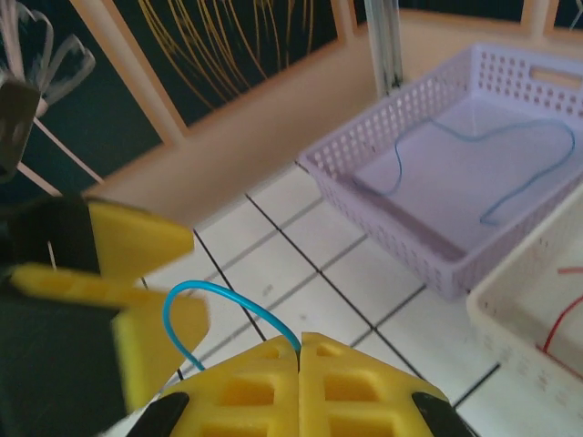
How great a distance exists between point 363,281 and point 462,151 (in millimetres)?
244

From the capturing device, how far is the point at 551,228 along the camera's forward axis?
31.3cm

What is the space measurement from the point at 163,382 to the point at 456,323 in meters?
0.32

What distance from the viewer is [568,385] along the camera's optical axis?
23.3 centimetres

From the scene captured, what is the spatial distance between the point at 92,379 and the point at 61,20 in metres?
0.47

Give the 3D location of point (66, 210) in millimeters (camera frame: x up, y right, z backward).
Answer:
(6, -124, -198)

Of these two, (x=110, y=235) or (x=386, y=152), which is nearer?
(x=110, y=235)

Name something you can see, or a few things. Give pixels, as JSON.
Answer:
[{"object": "light blue strand", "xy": [218, 289]}]

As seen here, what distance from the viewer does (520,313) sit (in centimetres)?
33.7

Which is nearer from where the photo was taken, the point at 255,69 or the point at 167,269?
the point at 167,269

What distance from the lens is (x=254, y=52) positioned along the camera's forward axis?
559 millimetres

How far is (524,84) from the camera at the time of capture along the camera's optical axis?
0.50m

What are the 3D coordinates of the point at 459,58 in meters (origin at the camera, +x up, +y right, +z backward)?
(0.244, 0.251, -0.532)

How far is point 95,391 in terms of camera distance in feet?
0.34

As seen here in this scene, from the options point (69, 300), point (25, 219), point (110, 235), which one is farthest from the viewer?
point (110, 235)

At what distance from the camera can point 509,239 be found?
1.076ft

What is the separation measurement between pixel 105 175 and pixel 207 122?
6.80 inches

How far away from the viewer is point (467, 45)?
552mm
